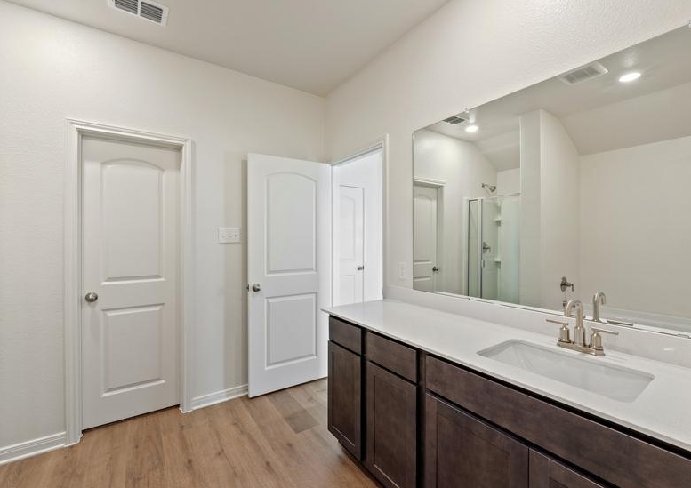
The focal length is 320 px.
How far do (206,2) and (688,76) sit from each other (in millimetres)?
2373

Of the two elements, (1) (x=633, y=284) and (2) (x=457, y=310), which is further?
(2) (x=457, y=310)

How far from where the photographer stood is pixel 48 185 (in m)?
2.08

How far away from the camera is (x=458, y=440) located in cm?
121

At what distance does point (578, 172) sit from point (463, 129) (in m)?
0.68

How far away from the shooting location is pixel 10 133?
197 cm

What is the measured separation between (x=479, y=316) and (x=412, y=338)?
0.54 metres

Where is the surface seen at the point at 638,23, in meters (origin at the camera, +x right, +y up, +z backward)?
(1.11, 0.83, -1.21)

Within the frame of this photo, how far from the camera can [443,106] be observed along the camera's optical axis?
1.96 m

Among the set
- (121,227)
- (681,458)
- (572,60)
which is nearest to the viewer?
(681,458)

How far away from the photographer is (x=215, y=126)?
2643 millimetres

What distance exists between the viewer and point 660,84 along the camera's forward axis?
1.18 meters

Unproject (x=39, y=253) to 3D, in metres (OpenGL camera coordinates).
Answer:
(-1.90, -0.06, -2.06)

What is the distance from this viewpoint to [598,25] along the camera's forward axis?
1.31m

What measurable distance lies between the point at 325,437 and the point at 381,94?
2.47 m

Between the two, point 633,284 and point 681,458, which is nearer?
point 681,458

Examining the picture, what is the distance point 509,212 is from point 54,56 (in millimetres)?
2898

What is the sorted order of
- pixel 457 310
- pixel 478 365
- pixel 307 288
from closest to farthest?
pixel 478 365
pixel 457 310
pixel 307 288

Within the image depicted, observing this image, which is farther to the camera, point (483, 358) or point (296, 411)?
point (296, 411)

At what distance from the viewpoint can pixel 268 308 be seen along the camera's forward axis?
9.01ft

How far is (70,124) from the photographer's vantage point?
2121 mm

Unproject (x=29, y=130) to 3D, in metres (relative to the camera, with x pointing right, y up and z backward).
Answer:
(-1.93, 0.70, -2.02)

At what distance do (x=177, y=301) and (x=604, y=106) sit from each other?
287cm
